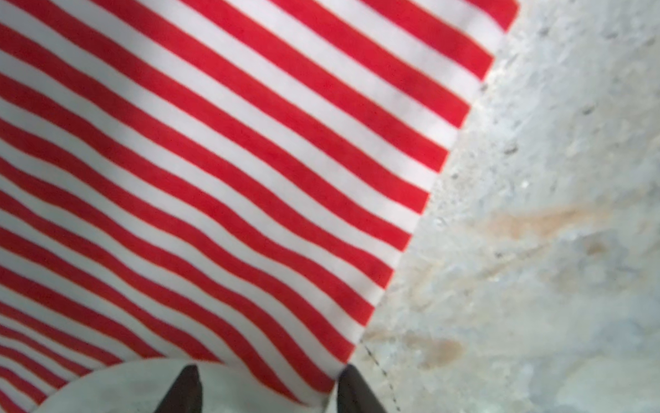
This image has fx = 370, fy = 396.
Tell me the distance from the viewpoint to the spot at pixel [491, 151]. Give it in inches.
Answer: 3.6in
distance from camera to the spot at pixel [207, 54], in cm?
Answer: 7.4cm
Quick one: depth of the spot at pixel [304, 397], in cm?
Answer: 11.3cm
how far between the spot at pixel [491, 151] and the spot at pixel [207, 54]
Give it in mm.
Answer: 67mm
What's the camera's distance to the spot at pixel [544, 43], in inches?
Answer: 3.2in
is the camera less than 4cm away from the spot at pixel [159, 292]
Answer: Nope
